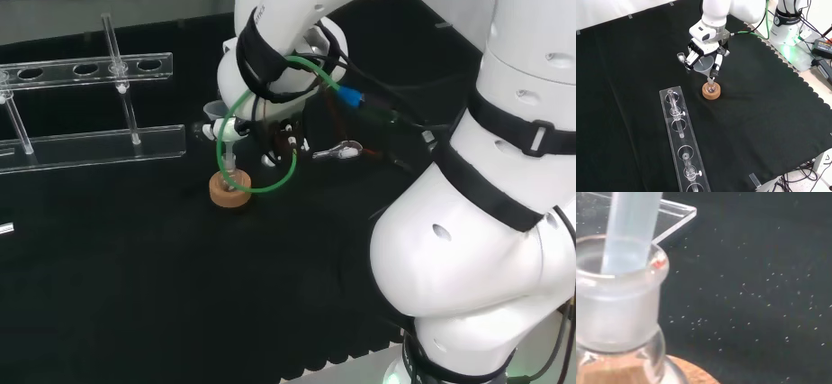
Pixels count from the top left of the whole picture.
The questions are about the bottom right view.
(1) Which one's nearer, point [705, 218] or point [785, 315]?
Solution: Point [785, 315].
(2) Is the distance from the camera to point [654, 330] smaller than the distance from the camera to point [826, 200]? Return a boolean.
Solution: True
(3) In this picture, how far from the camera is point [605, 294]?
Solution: About 4.5 inches.
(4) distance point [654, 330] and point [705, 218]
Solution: About 9.7 inches.
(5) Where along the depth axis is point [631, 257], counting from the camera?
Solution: About 4.7 inches.
